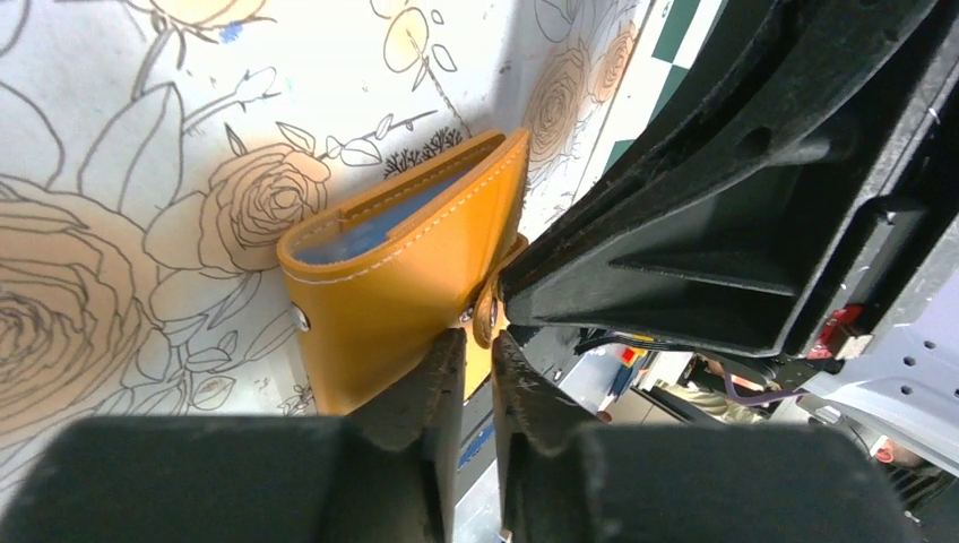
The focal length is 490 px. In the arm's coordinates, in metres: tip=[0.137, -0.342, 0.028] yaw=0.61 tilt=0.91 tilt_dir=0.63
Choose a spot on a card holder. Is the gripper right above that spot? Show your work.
Card holder: at (394, 259)
Where the gripper would land: (427, 306)
Gap right in the picture ≈ -0.022 m
Gap up in the picture ≈ 0.052 m
Picture right, in the arm's axes = (cos(yaw), sin(yaw)) = (cos(0.61), sin(0.61)) = (0.820, 0.573)
Picture up, in the arm's axes = (-sin(yaw), cos(yaw)) = (-0.573, 0.820)
Move = gap right × picture right + gap up × picture up = -0.022 × (0.820, 0.573) + 0.052 × (-0.573, 0.820) = (-0.048, 0.030) m
Target = tip + move = (0.137, -0.342) + (-0.048, 0.030) = (0.089, -0.312) m
Length of the move = √((-0.048)² + 0.030²) = 0.057 m
Lined up (within 0.02 m)? 0.057 ≥ 0.02, so no
